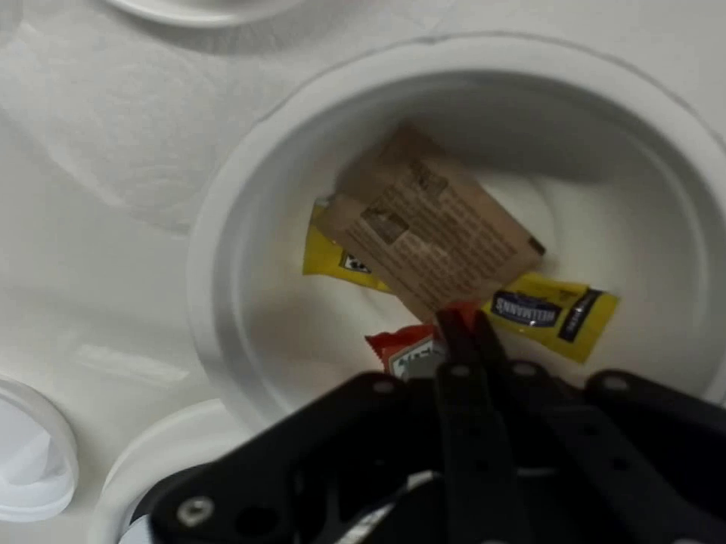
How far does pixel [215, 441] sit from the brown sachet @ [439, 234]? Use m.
0.121 m
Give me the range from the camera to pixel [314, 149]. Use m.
0.161 m
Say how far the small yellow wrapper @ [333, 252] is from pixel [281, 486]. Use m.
0.117 m
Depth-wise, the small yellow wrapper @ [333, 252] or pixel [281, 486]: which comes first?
Pixel [281, 486]
